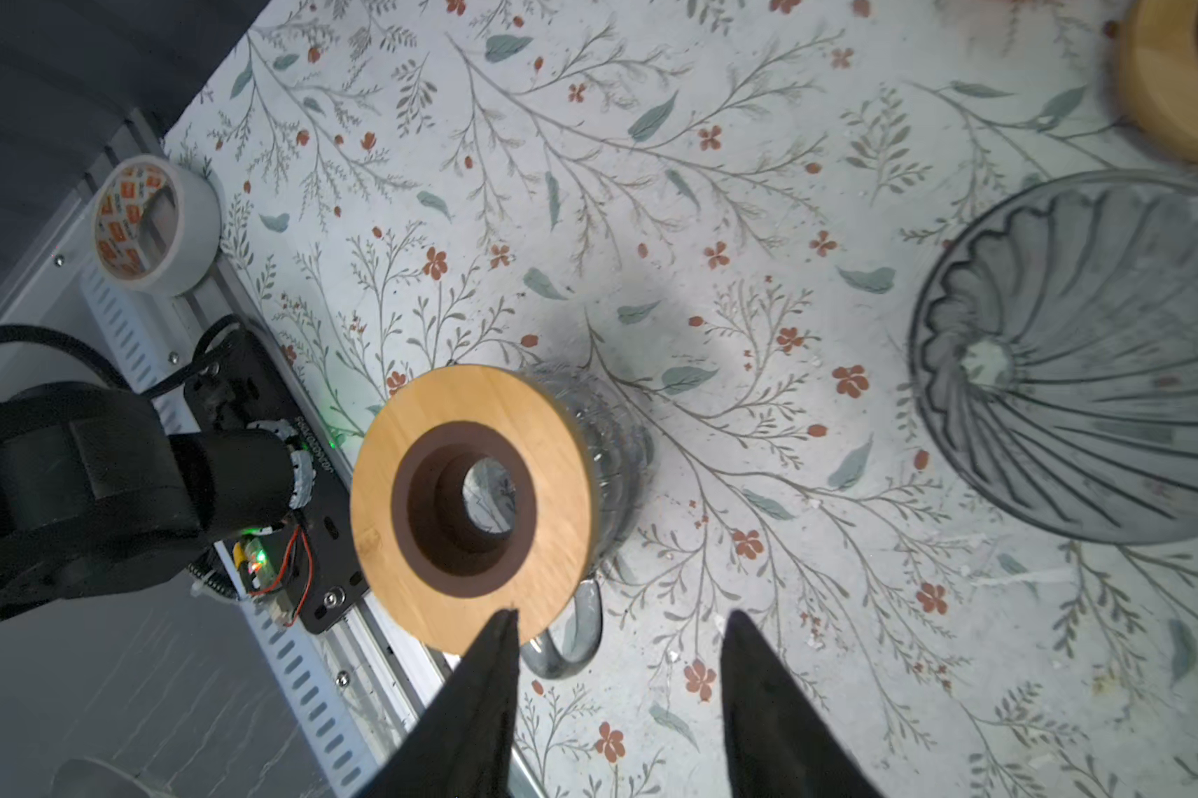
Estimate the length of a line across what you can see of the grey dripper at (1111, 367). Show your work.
Actual span ~ 11.0 cm
Edges: (1111, 171), (1111, 543)
Span in the image = 543 - 171 = 372 px
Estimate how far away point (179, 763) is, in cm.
33.8
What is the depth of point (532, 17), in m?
0.296
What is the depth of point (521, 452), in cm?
17.0
